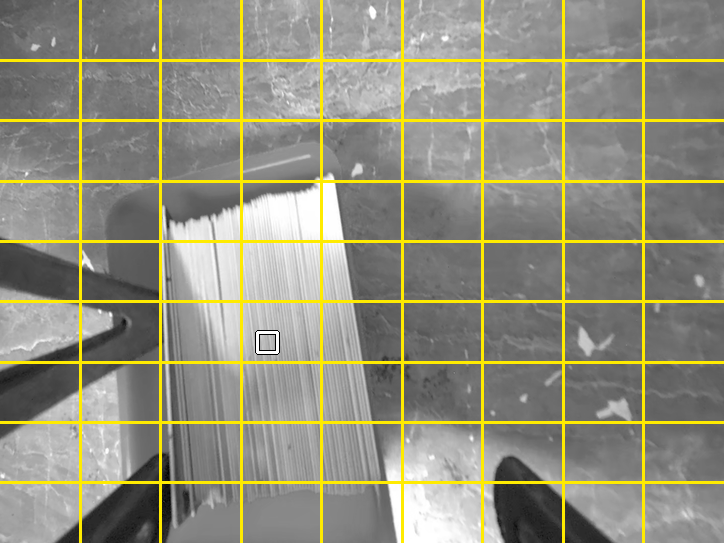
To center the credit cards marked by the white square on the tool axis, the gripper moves 0.8 inches left and 0.9 inches up.
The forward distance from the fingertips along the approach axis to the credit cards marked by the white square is 1.0 inches.
